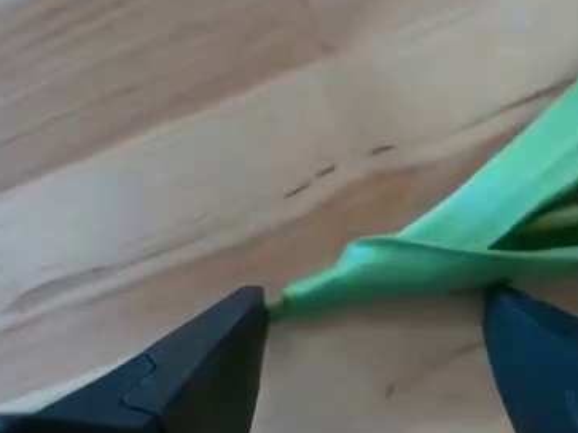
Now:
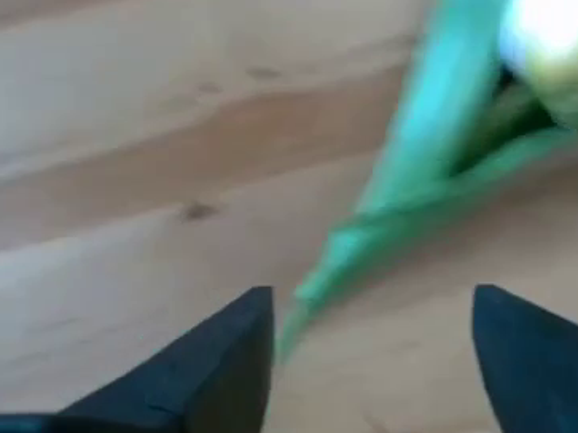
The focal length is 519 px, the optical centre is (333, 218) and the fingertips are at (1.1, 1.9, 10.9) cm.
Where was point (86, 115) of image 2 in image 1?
[207, 209]
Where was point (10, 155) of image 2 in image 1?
[137, 257]
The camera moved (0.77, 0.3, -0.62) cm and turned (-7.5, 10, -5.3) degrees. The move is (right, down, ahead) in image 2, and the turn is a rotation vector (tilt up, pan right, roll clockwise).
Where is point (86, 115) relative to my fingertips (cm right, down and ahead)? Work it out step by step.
Match in image 1: (207, 209)
Lens distortion: small, but there's too little parallax to triangulate reliably
Estimated depth ~ 11.3 cm
Right of the camera = (x - centre x) * depth / focal length = (86 - 333) * 11.3 / 519 = -5.4 cm
Down from the camera = (y - centre y) * depth / focal length = (115 - 218) * 11.3 / 519 = -2.2 cm
Offset = (right, down, depth) - fingertips = (-5.4, -2.2, 11.3) - (1.1, 1.9, 10.9) = (-6.5, -4.1, 0.4) cm
Is that point where the fingertips would close? no
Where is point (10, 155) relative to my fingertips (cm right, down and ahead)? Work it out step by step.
Match in image 1: (137, 257)
Lens distortion: small, but there's too little parallax to triangulate reliably
Estimated depth ~ 11.4 cm
Right of the camera = (x - centre x) * depth / focal length = (10 - 333) * 11.4 / 519 = -7.1 cm
Down from the camera = (y - centre y) * depth / focal length = (155 - 218) * 11.4 / 519 = -1.4 cm
Offset = (right, down, depth) - fingertips = (-7.1, -1.4, 11.4) - (1.1, 1.9, 10.9) = (-8.2, -3.3, 0.5) cm
Is that point where the fingertips would close? no
